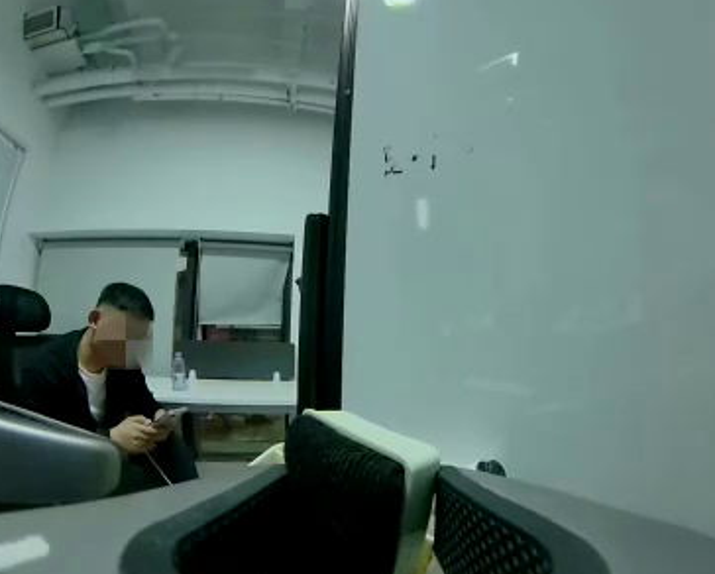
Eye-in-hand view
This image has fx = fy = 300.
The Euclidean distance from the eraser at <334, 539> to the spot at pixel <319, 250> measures 19.3 centimeters.
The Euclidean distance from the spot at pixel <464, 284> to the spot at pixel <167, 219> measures 230.9 centimeters.
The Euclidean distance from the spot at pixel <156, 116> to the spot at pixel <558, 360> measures 284.1 centimeters.
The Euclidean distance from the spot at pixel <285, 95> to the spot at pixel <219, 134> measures 57.6 centimeters.
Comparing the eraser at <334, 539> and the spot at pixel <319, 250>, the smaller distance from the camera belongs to the eraser at <334, 539>.
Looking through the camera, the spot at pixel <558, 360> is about 10.9 centimeters away.
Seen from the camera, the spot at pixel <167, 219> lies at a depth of 191.8 centimeters.
